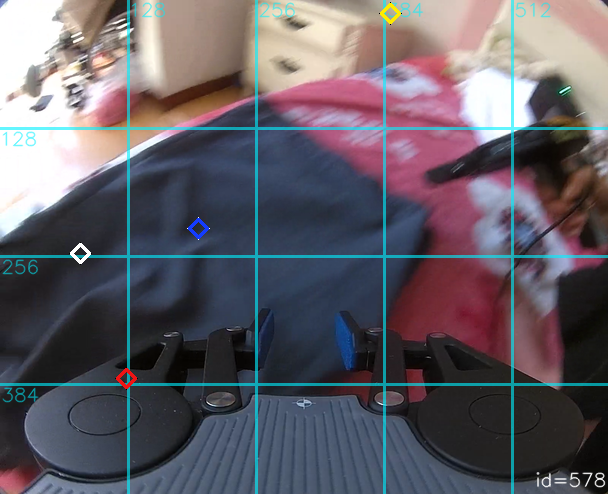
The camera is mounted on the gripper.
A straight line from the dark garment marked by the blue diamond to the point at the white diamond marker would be 118 millimetres long.
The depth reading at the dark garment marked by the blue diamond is 244 millimetres.
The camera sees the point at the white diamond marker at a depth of 198 millimetres.
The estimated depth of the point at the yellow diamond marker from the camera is 820 millimetres.
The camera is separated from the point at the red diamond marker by 63 millimetres.
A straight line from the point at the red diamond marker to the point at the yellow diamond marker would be 1316 millimetres long.
